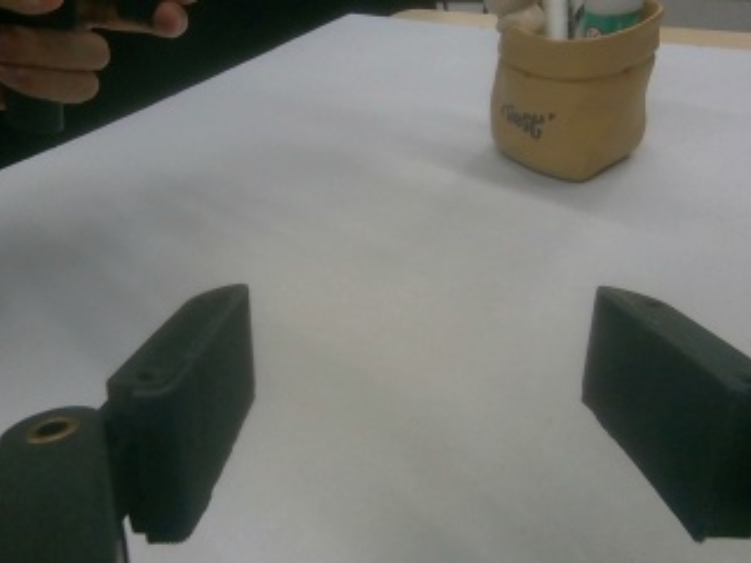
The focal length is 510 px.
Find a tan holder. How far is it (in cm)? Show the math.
Pixel: (569, 95)
Edges: (495, 72), (644, 95)
Size in the image = sqrt((644 - 495)^2 + (95 - 72)^2) = 151 px
Real size: about 7.7 cm
Depth = focal length * real size / size in the image = 510 * 7.7 / 151 = 26.0 cm
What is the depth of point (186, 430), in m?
0.07
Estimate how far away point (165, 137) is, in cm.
43.1
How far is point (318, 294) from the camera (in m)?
0.25
